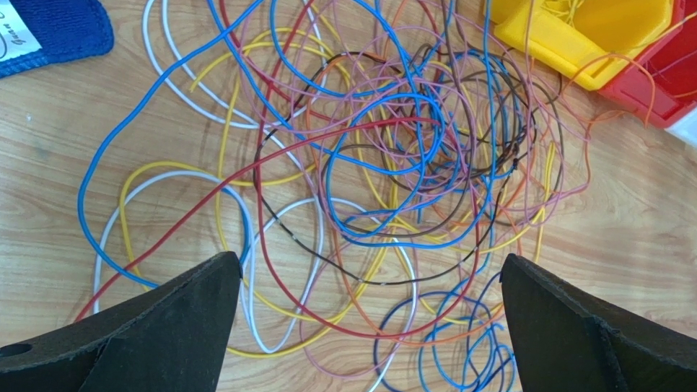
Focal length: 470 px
Is 45 centimetres more than the distance from the fingertips to the yellow bin @ (x=620, y=20)?
A. No B. Yes
-> B. Yes
